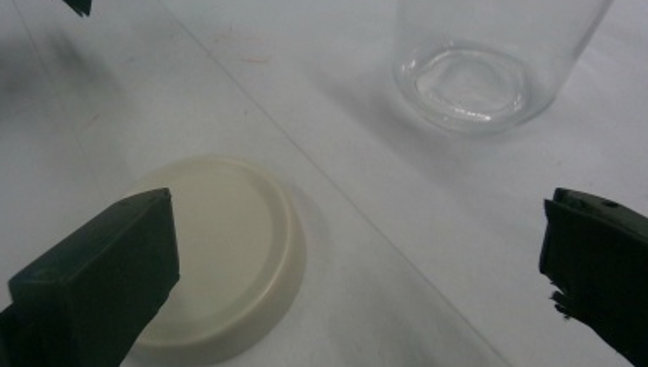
### Give the depth of pixel (10, 197) relative to the camera. Answer in centimeters. No need to be exact. Number only.
18

### Now find how far pixel (171, 320) is from pixel (613, 127). Answer in centimeters. No need to be exact. Number only.
21

### Which is the more faraway one, pixel (613, 127) or pixel (171, 320)?
pixel (613, 127)

### how far away is pixel (472, 53) from the camera in this shot
Answer in centimeters. No need to be exact. Number only.
22

